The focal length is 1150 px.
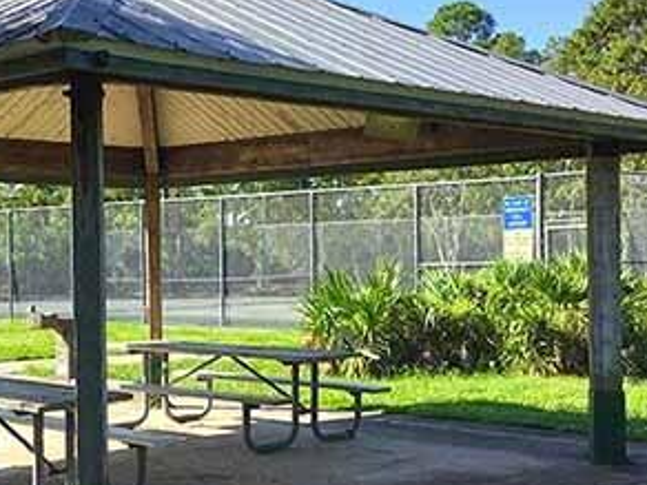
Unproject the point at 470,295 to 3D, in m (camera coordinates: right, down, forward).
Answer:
(1.78, 0.65, 14.24)

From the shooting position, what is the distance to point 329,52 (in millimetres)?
5979

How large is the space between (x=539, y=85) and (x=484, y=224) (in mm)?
10212

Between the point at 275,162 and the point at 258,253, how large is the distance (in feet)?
34.5

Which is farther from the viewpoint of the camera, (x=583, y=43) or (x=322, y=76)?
(x=583, y=43)

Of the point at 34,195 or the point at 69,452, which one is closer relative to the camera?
the point at 69,452

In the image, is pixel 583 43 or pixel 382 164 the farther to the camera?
pixel 583 43

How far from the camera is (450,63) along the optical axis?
24.4 feet

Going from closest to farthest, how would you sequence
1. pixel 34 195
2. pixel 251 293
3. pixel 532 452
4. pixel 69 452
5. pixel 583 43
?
pixel 69 452 < pixel 532 452 < pixel 251 293 < pixel 34 195 < pixel 583 43

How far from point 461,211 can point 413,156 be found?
962 cm

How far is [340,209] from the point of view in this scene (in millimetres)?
19984

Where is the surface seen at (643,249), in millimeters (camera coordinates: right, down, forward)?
(4907, 110, 18341)

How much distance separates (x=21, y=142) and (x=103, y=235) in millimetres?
5589

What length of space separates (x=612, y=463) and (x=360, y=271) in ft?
36.8

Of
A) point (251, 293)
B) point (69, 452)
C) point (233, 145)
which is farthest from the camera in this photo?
point (251, 293)

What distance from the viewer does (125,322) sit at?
22538 mm

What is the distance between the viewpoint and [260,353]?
30.9 ft

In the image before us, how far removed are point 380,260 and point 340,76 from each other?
13.6 m

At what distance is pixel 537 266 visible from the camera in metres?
13.9

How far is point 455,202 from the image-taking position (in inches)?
749

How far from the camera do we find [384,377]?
43.7 ft

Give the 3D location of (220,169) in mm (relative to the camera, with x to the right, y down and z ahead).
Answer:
(-990, -702, 11040)

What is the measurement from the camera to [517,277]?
1394 centimetres
